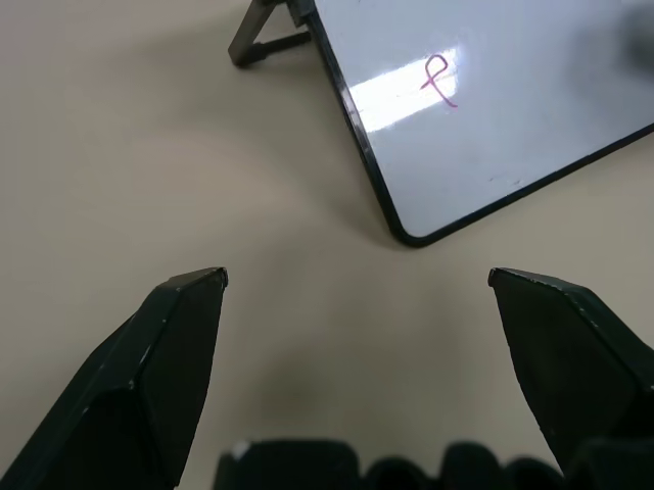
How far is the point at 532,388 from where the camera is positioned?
0.08 meters

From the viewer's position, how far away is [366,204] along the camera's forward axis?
0.19 m

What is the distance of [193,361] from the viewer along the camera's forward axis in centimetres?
7.8

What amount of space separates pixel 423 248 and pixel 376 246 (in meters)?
0.02

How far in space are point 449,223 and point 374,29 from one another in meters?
0.09

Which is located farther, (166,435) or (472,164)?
(472,164)

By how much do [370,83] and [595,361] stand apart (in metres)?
0.14

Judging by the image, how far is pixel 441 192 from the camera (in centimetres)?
18.4

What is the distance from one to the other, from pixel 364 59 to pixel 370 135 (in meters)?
0.03

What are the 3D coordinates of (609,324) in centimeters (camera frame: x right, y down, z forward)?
(4.8, 1.3, 6.8)

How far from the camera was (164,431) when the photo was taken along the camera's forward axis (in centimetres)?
6.5

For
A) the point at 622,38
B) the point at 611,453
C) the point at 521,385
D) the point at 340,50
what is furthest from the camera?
the point at 622,38

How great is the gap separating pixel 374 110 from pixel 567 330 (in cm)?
12.8

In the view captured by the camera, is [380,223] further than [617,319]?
Yes

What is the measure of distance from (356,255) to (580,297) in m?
0.11

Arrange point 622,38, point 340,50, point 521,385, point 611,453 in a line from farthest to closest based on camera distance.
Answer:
point 622,38
point 340,50
point 521,385
point 611,453

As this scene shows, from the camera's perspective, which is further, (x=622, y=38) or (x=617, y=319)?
(x=622, y=38)

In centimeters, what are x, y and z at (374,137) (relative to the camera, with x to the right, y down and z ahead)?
(2.0, -4.8, 17.4)

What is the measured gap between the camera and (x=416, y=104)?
0.18 m

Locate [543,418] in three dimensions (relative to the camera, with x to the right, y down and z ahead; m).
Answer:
(0.043, 0.034, 0.080)

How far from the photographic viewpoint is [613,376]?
0.06 metres

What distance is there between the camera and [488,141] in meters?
0.19

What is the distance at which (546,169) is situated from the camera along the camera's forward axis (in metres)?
0.20
